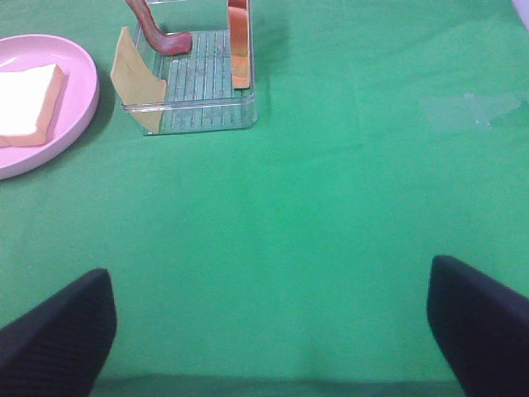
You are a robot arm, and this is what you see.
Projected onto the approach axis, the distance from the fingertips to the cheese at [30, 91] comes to 35.9 centimeters.
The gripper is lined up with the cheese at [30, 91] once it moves 24.4 centimeters left and 0.5 centimeters up.
